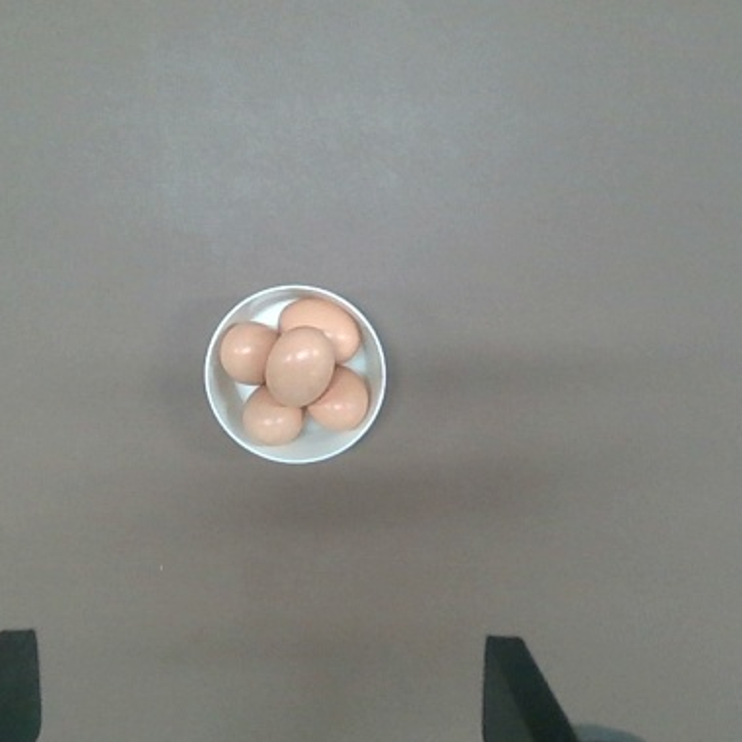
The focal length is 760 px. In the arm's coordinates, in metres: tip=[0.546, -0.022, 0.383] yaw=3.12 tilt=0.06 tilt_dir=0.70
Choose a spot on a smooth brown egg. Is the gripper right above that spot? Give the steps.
Smooth brown egg: at (271, 423)
Spot straight below the gripper: (318, 391)
Error right in the picture ~ -0.031 m
Error up in the picture ~ -0.021 m
Picture right, in the arm's axes = (cos(yaw), sin(yaw)) = (cos(3.12), sin(3.12)) = (-1.000, 0.022)
Picture up, in the arm's axes = (-sin(yaw), cos(yaw)) = (-0.022, -1.000)
Move = error right * picture right + error up * picture up = -0.031 * (-1.000, 0.022) + (-0.021) * (-0.022, -1.000) = (0.031, 0.020) m
Target = tip + move = (0.546, -0.022) + (0.031, 0.020) = (0.577, -0.002) m
Length of the move = sqrt(0.031**2 + 0.020**2) = 0.037 m
Lined up (within 0.02 m)? 0.037 >= 0.02, so no
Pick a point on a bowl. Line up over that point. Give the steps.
Bowl: at (320, 443)
Spot straight below the gripper: (318, 391)
Error right in the picture ~ 0.001 m
Error up in the picture ~ -0.037 m
Picture right, in the arm's axes = (cos(yaw), sin(yaw)) = (cos(3.12), sin(3.12)) = (-1.000, 0.022)
Picture up, in the arm's axes = (-sin(yaw), cos(yaw)) = (-0.022, -1.000)
Move = error right * picture right + error up * picture up = 0.001 * (-1.000, 0.022) + (-0.037) * (-0.022, -1.000) = (0.000, 0.037) m
Target = tip + move = (0.546, -0.022) + (0.000, 0.037) = (0.546, 0.015) m
Length of the move = sqrt(0.000**2 + 0.037**2) = 0.037 m
Already lined up (within 0.02 m)? 0.037 >= 0.02, so no
